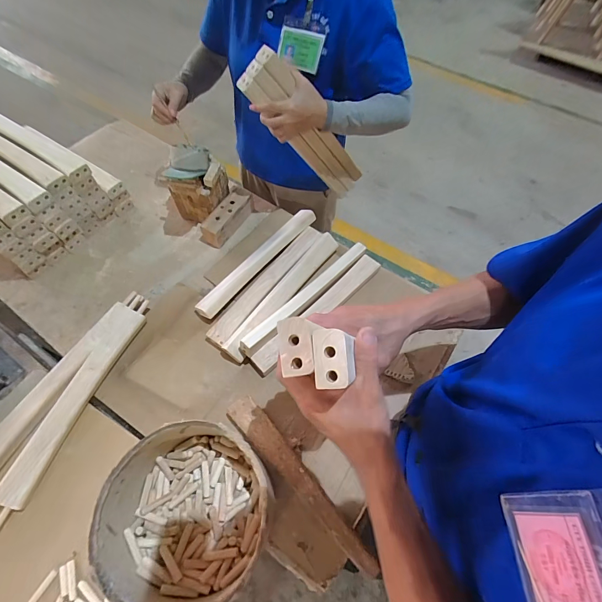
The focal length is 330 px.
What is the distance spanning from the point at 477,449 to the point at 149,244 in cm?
79.1

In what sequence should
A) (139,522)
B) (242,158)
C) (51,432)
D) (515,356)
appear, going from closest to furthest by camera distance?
(515,356), (139,522), (51,432), (242,158)

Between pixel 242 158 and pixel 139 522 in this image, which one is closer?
pixel 139 522

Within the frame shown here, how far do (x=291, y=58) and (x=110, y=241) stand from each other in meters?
0.582

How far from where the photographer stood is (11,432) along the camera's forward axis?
56.3cm

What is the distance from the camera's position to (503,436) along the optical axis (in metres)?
0.281

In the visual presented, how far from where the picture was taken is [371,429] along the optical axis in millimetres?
307

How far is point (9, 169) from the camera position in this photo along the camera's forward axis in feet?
2.253

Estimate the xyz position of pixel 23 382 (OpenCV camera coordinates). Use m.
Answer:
(-0.536, 0.157, 0.638)

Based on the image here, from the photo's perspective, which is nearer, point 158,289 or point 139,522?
point 139,522

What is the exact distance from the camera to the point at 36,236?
2.293ft

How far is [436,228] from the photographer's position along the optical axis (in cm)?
181.1

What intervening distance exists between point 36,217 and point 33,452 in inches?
17.83

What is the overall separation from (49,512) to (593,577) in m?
0.710

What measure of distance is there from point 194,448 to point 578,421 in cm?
48.6

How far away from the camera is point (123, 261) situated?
30.69 inches

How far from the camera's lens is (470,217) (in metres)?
1.890

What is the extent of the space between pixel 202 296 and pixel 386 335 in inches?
19.11

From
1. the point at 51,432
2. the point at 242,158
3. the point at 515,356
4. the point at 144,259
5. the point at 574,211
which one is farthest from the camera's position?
the point at 574,211

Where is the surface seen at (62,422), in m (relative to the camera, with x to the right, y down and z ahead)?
(-0.421, 0.214, 0.583)

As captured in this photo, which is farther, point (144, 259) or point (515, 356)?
point (144, 259)

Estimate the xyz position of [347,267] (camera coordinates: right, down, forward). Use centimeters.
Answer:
(10.4, -7.6, 74.7)

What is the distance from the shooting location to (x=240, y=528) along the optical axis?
47.1 cm
